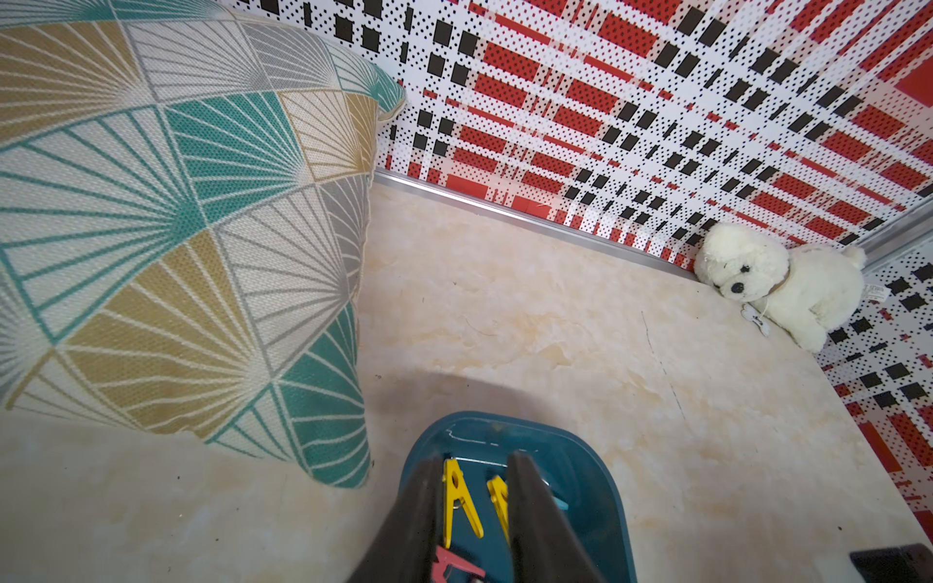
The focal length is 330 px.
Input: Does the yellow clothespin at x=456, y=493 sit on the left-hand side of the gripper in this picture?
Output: yep
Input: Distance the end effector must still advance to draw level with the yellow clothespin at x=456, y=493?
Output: 10.1 centimeters
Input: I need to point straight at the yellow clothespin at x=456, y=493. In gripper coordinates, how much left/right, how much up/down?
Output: left 1.1 centimeters / down 16.7 centimeters
